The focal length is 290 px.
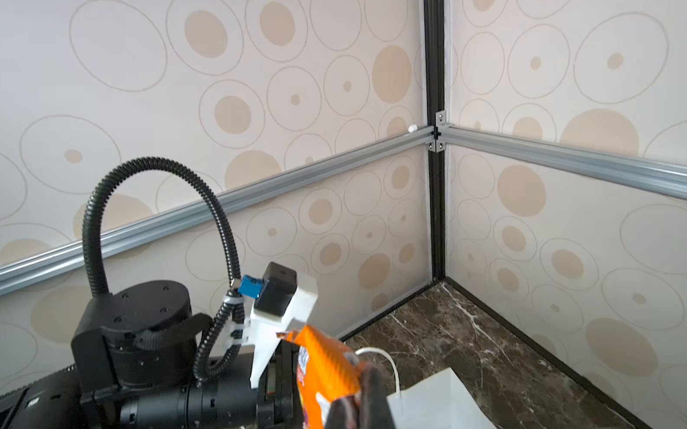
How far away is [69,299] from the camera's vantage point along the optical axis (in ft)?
1.630

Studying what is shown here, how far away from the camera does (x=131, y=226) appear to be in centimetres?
49.0

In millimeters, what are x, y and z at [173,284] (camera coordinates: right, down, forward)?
(-143, 56, 253)

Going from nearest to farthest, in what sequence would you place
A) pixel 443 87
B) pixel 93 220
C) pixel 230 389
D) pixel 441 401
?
pixel 93 220 → pixel 230 389 → pixel 441 401 → pixel 443 87

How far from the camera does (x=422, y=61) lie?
64.7 cm

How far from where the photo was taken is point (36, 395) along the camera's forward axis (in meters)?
0.235

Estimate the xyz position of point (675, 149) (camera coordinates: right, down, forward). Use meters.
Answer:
(0.433, -0.079, 0.353)

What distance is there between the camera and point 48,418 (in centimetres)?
21.8

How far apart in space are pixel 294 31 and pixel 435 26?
30.3 cm

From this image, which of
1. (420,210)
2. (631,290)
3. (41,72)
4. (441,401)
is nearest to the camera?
(441,401)

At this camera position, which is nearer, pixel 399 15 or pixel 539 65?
pixel 539 65

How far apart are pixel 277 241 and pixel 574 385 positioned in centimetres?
66.4

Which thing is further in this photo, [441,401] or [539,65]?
[539,65]

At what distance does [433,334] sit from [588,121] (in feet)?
1.723

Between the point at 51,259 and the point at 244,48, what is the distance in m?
0.415

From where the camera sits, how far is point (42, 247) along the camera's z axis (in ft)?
1.502

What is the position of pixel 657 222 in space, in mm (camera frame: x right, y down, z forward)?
(458, 10, 395)

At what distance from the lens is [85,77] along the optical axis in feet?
1.366

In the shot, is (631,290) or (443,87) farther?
(443,87)

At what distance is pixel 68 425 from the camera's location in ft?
0.716

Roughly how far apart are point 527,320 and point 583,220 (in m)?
0.290

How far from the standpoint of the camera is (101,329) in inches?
8.19

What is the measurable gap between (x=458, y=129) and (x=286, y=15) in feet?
1.329
